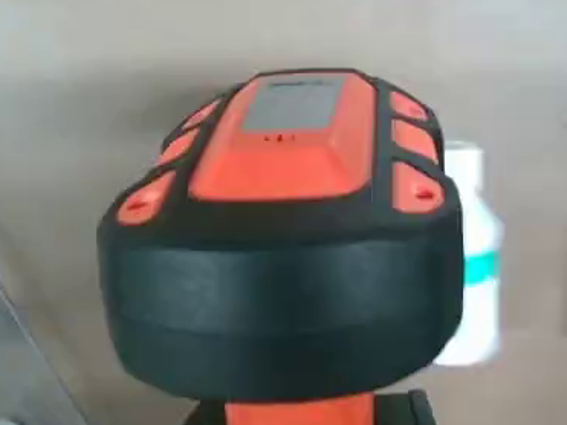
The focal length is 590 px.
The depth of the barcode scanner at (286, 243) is 3.0 in.
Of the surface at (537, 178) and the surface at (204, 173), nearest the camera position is the surface at (204, 173).
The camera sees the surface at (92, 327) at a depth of 13.2 in.
